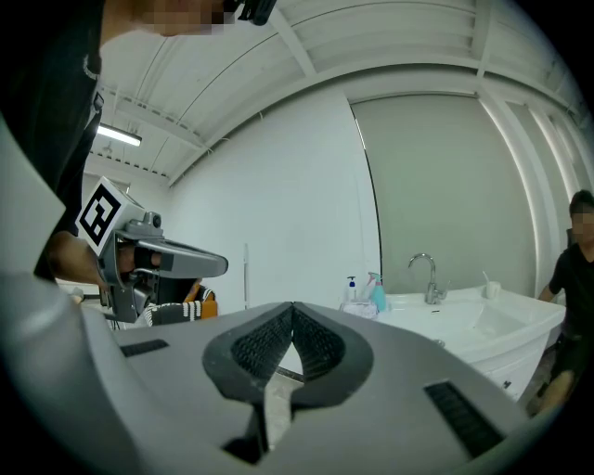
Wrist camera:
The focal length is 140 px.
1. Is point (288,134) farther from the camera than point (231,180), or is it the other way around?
point (231,180)
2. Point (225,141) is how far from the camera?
approximately 1.69 m
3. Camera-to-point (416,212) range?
approximately 0.77 m
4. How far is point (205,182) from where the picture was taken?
approximately 1.76 m
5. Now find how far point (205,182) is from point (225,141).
approximately 0.66 m
